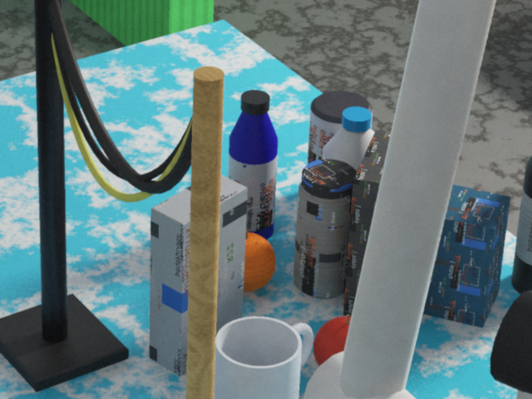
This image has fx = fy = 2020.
What is the direct line distance between the mug at <260, 351> and the box at <469, 257>? Use a full sentence. Answer: The distance from the mug at <260, 351> to the box at <469, 257> is 0.23 metres.
The spot at pixel <313, 391> and the jar at <323, 228>: which of them is farther from the lens? Use a full sentence. Answer: Of the spot at pixel <313, 391> and the jar at <323, 228>, the one sitting further away is the jar at <323, 228>.
What depth does the camera see the mug at <260, 351> at? Use a full sentence. Answer: Along the camera's viewing axis, the mug at <260, 351> is 1.90 metres out.
Along the viewing direction, how far away is the box at <469, 257>? Tell me briefly. Answer: The depth at the box at <469, 257> is 1.98 metres.
